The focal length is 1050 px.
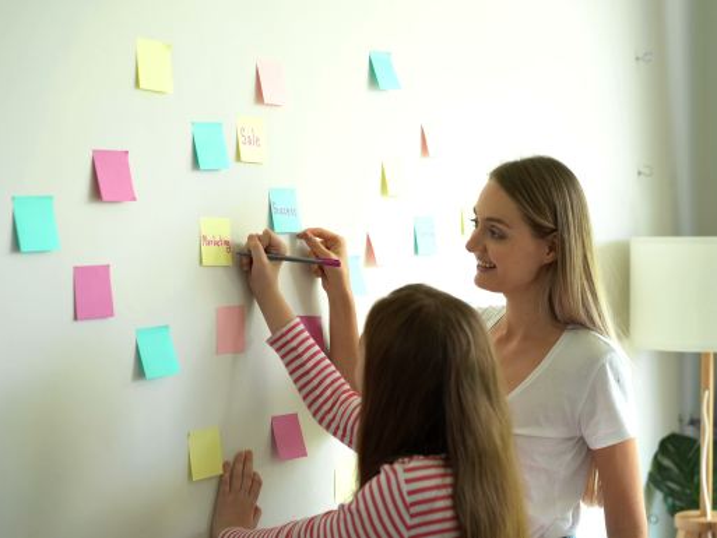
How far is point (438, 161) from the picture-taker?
2377mm

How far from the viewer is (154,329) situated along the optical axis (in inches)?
70.1

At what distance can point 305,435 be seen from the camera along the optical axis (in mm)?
2076

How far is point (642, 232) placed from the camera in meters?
3.23

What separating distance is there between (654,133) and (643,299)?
1.99 ft

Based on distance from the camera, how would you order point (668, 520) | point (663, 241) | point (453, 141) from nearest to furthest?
point (453, 141), point (663, 241), point (668, 520)

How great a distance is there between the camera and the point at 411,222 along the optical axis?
2314mm

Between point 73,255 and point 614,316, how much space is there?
73.6 inches

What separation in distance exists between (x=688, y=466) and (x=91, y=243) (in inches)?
85.0

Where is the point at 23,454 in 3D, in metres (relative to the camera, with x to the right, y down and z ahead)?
(-0.51, 0.28, 1.59)

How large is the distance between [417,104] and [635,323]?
110 centimetres

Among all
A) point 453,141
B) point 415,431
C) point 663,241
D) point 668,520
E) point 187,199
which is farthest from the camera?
point 668,520

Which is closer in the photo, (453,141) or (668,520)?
(453,141)

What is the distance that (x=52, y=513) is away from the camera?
5.37ft

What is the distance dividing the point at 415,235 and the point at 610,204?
94 cm

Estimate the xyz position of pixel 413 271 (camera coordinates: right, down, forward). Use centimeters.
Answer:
(12, 1, 233)

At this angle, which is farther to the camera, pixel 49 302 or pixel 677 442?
pixel 677 442

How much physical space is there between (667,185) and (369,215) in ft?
5.00

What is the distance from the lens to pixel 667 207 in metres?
3.37

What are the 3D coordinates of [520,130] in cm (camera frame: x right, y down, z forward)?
(41, -35, 263)

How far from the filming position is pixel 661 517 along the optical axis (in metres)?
3.40

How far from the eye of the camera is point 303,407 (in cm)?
207
